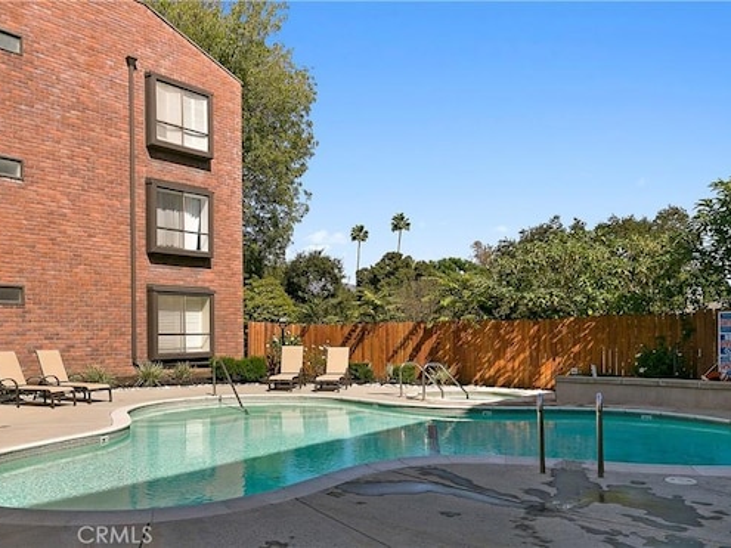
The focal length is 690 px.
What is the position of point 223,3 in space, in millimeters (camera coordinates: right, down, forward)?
(-7036, -13408, 33936)

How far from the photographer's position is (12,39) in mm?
17065

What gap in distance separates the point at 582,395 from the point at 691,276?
147 inches

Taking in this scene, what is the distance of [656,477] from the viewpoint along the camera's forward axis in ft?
23.8

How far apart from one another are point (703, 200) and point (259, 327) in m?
14.1

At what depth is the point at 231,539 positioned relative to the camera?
5.03 m

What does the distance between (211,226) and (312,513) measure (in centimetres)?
1677

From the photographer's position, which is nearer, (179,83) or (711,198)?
(711,198)

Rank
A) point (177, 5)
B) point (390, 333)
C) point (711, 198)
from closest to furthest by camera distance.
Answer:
point (711, 198) → point (390, 333) → point (177, 5)

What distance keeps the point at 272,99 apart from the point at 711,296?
23.7 meters

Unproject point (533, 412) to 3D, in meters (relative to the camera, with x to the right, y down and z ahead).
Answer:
(3.45, 2.85, 14.13)

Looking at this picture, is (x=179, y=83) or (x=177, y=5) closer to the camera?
(x=179, y=83)

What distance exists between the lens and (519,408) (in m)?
14.3

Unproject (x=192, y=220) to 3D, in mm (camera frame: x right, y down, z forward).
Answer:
(-5370, -1652, 21239)

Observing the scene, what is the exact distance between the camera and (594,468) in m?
7.65

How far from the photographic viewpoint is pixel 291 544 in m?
4.97

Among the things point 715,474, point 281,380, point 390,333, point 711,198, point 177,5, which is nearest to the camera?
point 715,474

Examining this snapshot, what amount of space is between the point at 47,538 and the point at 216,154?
18.2 m

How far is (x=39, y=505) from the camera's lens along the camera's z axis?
7.16 m

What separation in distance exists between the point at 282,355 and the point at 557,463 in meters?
12.5

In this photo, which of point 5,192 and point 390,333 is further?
point 390,333

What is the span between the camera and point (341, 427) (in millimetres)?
13331

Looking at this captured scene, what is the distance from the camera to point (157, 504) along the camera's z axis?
733 centimetres
